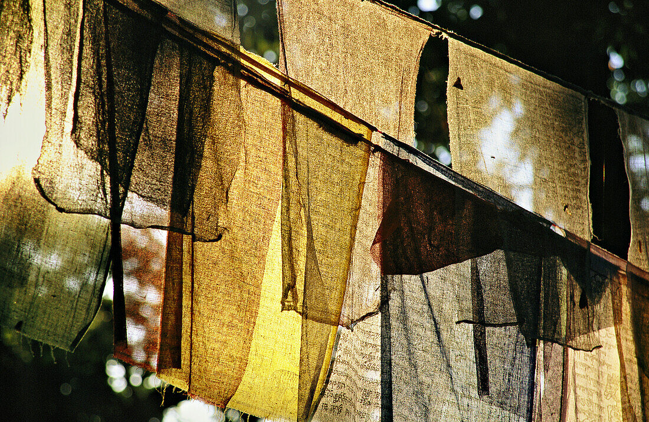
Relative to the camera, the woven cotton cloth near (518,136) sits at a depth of one hundred four centimetres.
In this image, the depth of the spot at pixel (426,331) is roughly eighty-seven centimetres.
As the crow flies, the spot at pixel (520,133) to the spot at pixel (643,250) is twenty-eight centimetres.
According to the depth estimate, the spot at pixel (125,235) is seventy-three centimetres from the camera.
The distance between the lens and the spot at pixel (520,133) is one hundred five centimetres.
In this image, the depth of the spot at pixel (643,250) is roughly one hundred twelve centimetres.
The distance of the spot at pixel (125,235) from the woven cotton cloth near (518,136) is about sixty centimetres.
